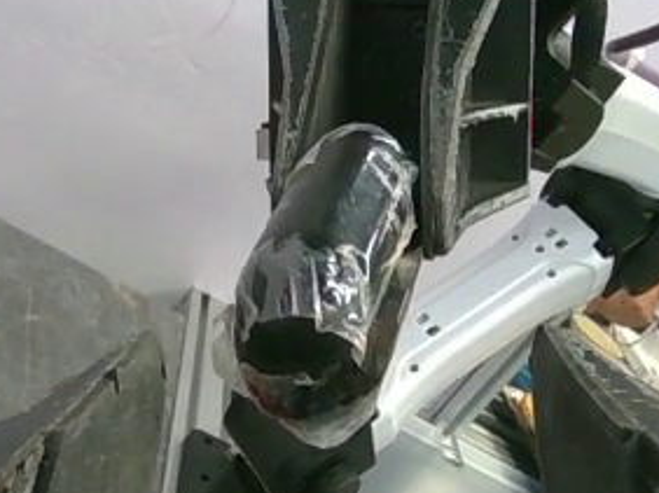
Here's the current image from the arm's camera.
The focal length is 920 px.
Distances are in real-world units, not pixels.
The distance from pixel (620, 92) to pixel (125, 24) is forty-four centimetres.
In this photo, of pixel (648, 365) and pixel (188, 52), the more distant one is pixel (648, 365).
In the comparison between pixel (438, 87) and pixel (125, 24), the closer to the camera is pixel (438, 87).
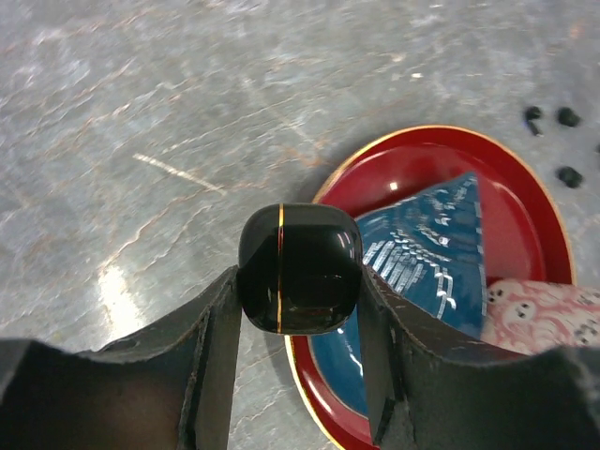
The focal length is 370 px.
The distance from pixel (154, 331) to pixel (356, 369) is twenty-two centimetres.
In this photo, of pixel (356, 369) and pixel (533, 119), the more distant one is pixel (533, 119).
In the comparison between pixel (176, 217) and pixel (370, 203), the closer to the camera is pixel (176, 217).
